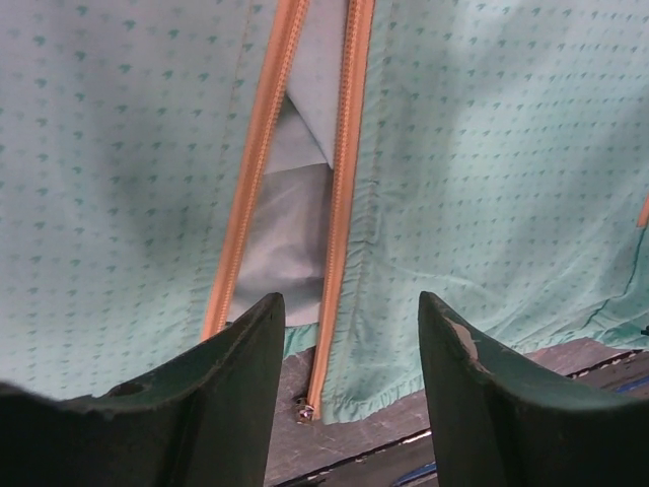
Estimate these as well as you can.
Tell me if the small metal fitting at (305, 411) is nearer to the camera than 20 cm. no
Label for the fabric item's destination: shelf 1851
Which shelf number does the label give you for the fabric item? The label gives shelf 1851.
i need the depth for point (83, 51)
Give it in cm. 10.3
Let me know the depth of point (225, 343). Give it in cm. 10.1
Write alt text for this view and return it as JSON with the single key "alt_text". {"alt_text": "Two dark gripper fingers above a mint-green patterned fabric item with an undone orange zipper"}
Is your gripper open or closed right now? My gripper is open.
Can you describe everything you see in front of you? A pale mint-green fabric item with rows of small darker green marks is spread out below me, with an orange zipper undone down the middle. Pale grey fabric shows between the two sides of the zipper, and a small metal piece sits at its lower end. My two dark gripper fingers are at the bottom of the view, above a greyish-brown surface with some dark and blue lines.
